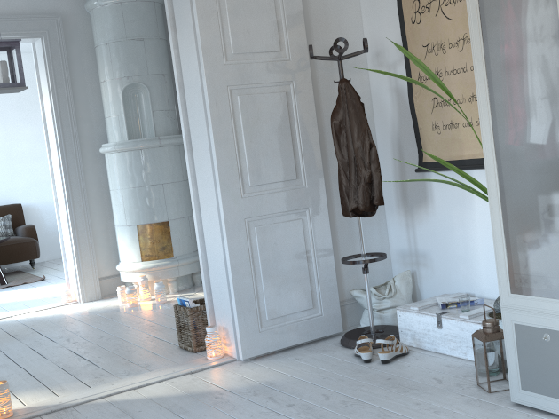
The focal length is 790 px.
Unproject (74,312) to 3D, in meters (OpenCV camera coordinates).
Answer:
(-1.68, 0.84, 6.48)

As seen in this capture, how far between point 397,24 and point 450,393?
2.17 metres

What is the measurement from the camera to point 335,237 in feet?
15.3

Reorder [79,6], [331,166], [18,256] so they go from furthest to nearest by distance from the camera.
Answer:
1. [18,256]
2. [79,6]
3. [331,166]

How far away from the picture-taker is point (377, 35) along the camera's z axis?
15.3ft

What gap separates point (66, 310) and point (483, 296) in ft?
12.4

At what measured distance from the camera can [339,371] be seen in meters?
3.88

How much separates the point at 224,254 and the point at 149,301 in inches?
96.0

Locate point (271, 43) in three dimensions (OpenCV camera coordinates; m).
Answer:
(-0.05, -0.92, 4.33)

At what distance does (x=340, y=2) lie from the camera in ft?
15.3

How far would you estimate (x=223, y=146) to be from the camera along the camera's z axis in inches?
165

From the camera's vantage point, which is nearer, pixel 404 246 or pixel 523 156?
pixel 404 246

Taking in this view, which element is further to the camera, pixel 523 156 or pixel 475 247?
pixel 523 156

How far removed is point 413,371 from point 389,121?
5.26ft

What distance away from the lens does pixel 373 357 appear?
4.05 metres

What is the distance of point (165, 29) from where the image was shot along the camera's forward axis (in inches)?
289

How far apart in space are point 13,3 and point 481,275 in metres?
4.63

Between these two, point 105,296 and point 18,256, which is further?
point 18,256

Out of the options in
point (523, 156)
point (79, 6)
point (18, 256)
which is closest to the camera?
point (523, 156)

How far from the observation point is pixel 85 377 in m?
4.40

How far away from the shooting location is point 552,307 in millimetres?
2867

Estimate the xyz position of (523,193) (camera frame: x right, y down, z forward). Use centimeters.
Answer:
(168, -11, 538)

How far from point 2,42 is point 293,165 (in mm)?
2091
